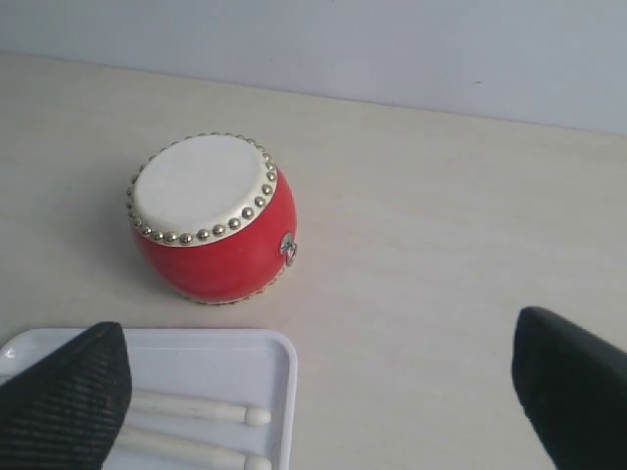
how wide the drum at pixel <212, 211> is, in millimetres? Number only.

132

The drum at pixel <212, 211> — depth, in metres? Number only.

0.365

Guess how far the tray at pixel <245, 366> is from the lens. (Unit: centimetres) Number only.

39.3

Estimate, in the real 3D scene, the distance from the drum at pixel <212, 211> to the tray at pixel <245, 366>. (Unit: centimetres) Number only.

13.1

